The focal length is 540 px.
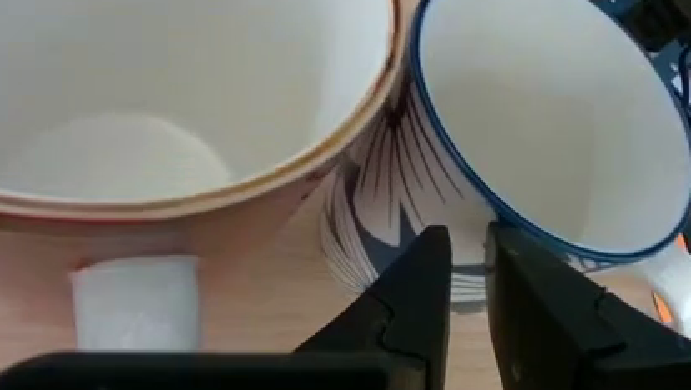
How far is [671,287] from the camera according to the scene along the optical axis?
4.76 inches

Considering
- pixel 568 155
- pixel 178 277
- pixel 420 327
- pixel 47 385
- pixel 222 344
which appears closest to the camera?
pixel 47 385

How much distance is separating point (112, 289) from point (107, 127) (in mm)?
120

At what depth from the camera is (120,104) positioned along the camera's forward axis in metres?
0.187

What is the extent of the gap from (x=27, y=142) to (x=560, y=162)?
16.2cm

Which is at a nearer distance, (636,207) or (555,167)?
(636,207)

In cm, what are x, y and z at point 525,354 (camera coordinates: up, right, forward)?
(-2.2, 2.5, 7.5)

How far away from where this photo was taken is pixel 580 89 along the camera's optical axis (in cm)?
15.0

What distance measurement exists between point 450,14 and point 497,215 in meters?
0.055

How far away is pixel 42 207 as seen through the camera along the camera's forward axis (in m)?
0.068

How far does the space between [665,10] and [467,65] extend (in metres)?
0.429

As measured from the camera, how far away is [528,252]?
0.285 ft

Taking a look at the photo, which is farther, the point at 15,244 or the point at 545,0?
the point at 545,0

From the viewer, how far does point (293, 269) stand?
0.643 feet

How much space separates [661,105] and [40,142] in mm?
187

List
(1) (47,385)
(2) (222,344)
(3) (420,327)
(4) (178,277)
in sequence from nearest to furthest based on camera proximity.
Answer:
1. (1) (47,385)
2. (3) (420,327)
3. (4) (178,277)
4. (2) (222,344)

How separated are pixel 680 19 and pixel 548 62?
0.403 m

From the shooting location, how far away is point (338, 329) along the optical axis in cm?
6.6

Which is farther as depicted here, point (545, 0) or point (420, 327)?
point (545, 0)

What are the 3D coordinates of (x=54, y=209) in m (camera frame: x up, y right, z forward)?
(-0.002, -0.034, 0.068)

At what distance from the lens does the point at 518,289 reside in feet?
0.252

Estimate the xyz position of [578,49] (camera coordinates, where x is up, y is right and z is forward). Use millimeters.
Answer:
(42, 68, 147)

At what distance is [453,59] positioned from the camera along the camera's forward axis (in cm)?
14.2
